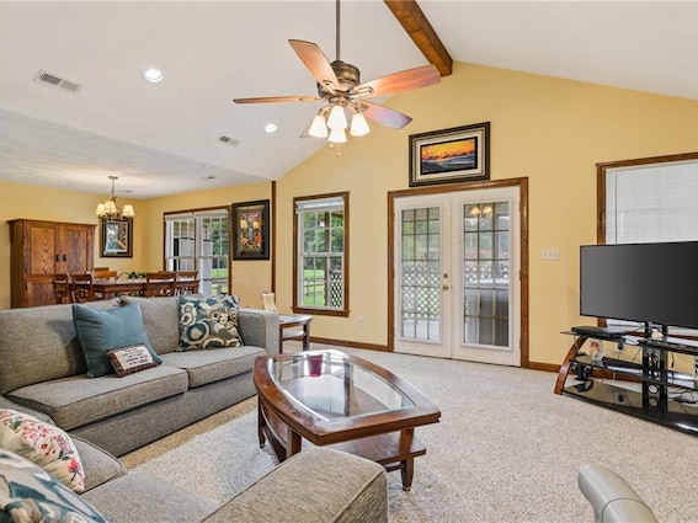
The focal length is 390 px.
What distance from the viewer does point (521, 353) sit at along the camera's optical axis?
434 centimetres

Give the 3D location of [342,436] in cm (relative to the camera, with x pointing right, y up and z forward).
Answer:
(-3, -73, 164)

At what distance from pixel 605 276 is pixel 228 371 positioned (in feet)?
10.5

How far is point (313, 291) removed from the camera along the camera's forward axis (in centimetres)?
595

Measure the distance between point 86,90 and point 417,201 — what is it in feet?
11.9

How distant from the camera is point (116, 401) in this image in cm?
220

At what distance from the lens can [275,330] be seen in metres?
3.49

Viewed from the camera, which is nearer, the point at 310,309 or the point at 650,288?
the point at 650,288

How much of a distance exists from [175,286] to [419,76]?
13.9 ft

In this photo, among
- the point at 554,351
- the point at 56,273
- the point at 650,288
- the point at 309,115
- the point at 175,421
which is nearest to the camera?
the point at 175,421

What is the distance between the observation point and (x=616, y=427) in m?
2.82

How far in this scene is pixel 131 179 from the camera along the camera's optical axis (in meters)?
6.08

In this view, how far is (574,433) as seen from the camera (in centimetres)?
272

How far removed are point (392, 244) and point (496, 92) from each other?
2134 millimetres

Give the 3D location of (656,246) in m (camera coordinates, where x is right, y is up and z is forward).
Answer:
(2.37, 0.11, 3.05)

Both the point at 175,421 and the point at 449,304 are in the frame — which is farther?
the point at 449,304

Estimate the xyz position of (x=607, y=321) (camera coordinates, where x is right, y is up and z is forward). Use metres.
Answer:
(2.58, -0.60, 3.95)

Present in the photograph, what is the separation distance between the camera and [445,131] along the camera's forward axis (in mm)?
4779

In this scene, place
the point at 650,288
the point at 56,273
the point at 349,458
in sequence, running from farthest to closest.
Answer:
1. the point at 56,273
2. the point at 650,288
3. the point at 349,458

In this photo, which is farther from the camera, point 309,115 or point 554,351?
point 309,115

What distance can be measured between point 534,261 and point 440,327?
134 centimetres

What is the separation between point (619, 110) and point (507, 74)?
1.20m

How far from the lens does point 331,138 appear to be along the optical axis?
2637 millimetres
